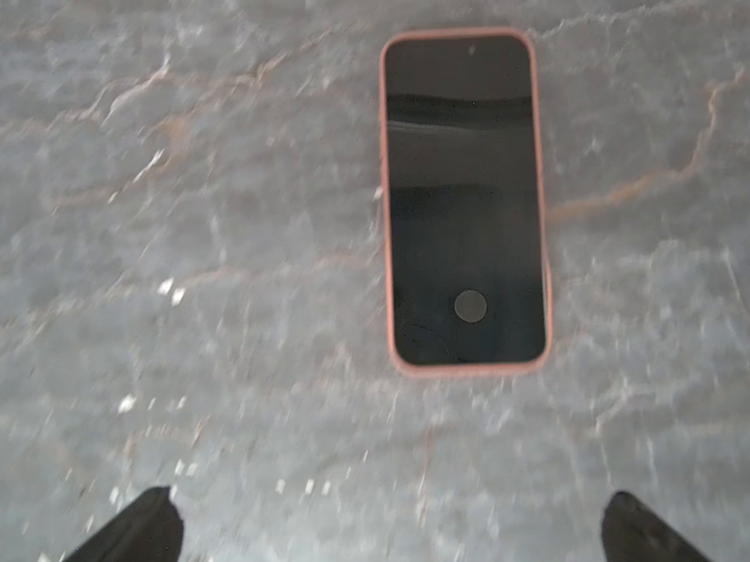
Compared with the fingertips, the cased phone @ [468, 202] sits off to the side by 1.3 in to the right.
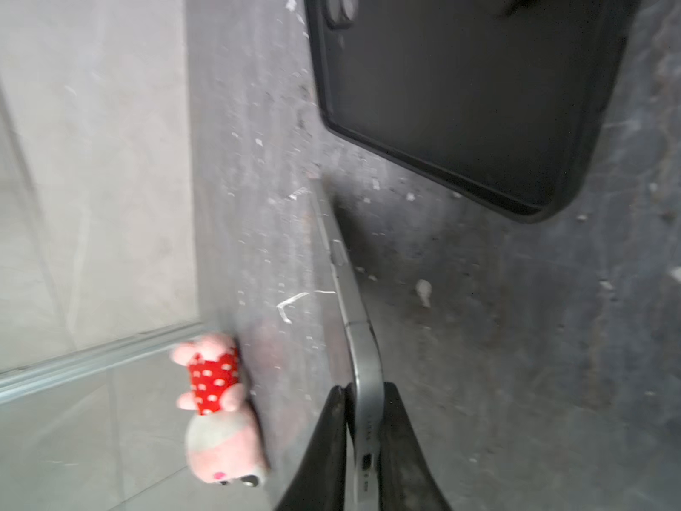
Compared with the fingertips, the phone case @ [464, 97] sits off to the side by 1.6 in to the right.
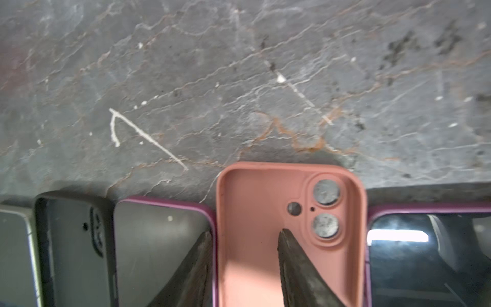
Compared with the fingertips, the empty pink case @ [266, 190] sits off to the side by 0.5 in to the right.
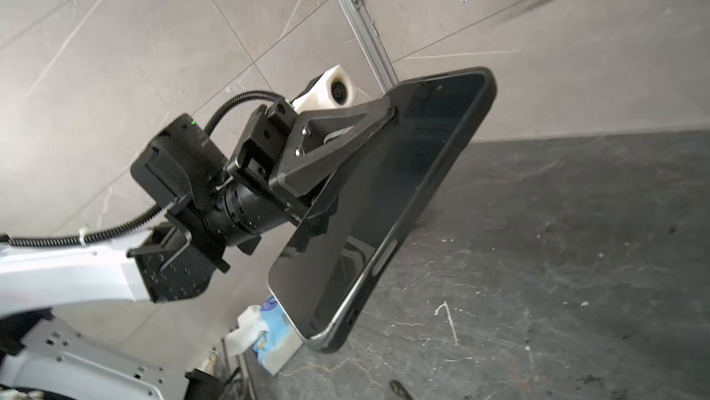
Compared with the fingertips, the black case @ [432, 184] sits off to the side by 1.9 in to the right.
